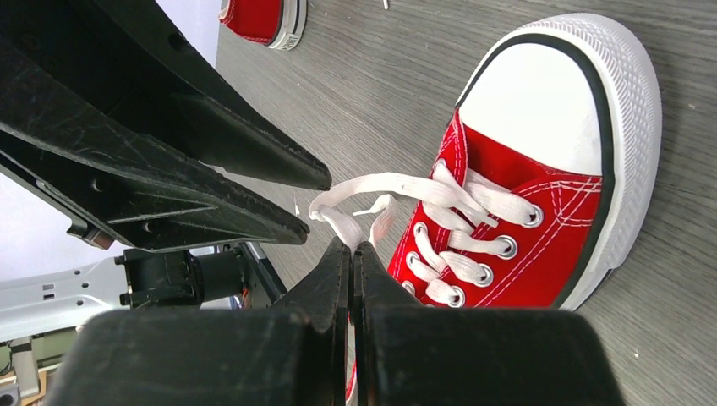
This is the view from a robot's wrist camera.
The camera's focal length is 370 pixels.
What's the z-distance of point (624, 187) from the camera?
[A] 126 millimetres [B] 71 millimetres
A
Work out whether point (460, 22) or point (506, 226) is the more distant one.
[A] point (506, 226) [B] point (460, 22)
B
Checking: how far is point (369, 124) from my camera right now?
[A] 510 millimetres [B] 927 millimetres [C] 281 millimetres
C
Between point (642, 297) and point (506, 226), what's the distance?
[A] 41 millimetres [B] 65 millimetres
B
Check whether the distance from the camera to point (278, 89) exceeds 740 millimetres.
[A] No [B] Yes
A
